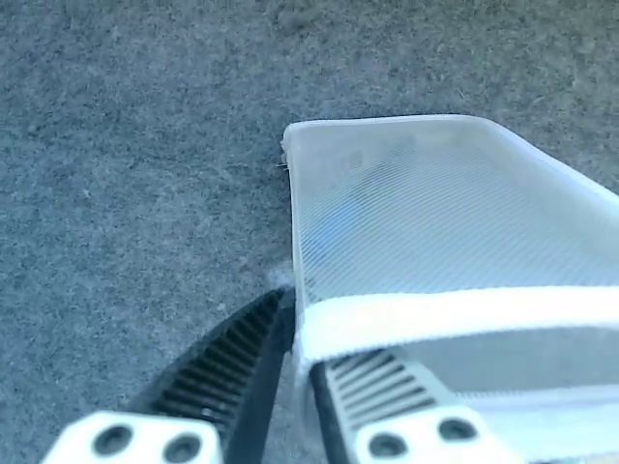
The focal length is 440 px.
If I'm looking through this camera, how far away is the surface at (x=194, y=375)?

approx. 9.6 cm

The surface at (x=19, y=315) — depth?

approx. 35.4 cm

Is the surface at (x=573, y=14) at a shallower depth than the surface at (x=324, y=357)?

no

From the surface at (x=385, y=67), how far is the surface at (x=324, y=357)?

approx. 30.9 cm

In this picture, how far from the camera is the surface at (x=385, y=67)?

approx. 35.3 cm

